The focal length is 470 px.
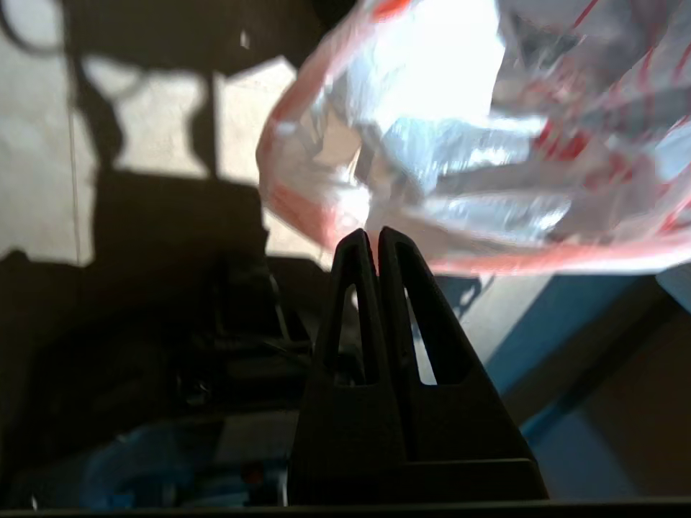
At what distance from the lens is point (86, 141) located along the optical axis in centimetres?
45.8

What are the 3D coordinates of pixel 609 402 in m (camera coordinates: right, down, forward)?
(0.639, 0.349, 1.142)

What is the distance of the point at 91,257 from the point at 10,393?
27.3 cm

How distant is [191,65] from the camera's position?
44.3 cm

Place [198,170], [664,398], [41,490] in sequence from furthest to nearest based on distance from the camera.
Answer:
[664,398]
[198,170]
[41,490]

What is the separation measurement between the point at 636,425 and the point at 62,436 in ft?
3.840

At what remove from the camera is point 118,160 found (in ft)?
1.575

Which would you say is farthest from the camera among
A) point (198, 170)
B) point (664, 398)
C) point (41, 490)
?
point (664, 398)

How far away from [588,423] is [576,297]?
1.472 feet

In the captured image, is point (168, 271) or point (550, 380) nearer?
point (168, 271)

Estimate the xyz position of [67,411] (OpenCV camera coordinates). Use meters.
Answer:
(-0.253, 0.138, 0.413)

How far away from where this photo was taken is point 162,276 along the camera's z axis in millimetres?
594

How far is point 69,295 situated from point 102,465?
0.888 feet

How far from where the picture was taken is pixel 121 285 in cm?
58.3

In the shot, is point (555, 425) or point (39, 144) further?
point (555, 425)

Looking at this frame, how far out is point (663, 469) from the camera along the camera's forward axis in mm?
1032

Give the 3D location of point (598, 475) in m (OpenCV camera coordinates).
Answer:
(0.624, 0.537, 1.157)

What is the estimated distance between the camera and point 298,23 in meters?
0.453

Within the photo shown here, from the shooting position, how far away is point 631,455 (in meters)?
1.091

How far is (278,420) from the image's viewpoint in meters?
0.409

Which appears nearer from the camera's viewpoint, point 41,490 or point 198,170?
point 41,490

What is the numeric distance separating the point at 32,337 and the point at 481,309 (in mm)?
712

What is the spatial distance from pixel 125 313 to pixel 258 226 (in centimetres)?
21.4
